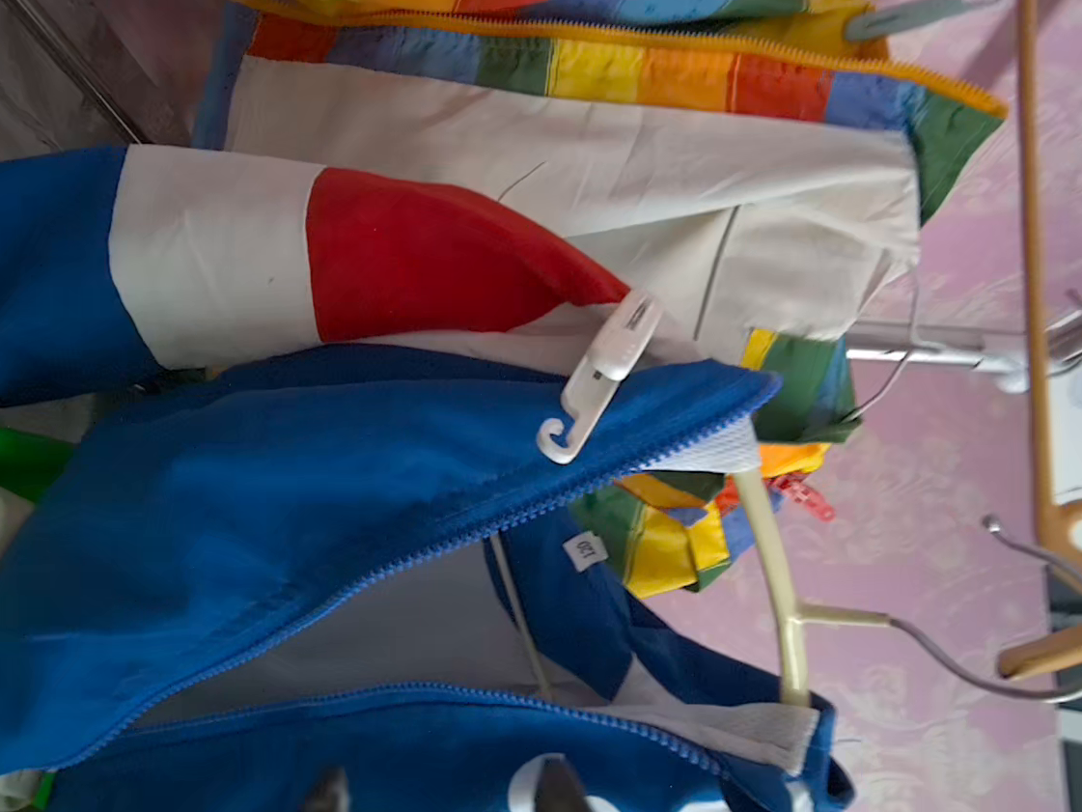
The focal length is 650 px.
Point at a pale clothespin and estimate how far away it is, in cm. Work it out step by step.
Pixel: (605, 372)
Edges: (547, 456), (649, 297)
Span in pixels = sqrt((649 - 547)^2 + (456 - 297)^2) = 189 px
Physical span ≈ 6.1 cm
Distance from the camera = focal length * physical span / span in pixels = 650 * 6.1 / 189 = 21.0 cm
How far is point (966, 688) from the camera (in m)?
0.755
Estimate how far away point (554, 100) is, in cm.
42.8
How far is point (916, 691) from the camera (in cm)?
76.2
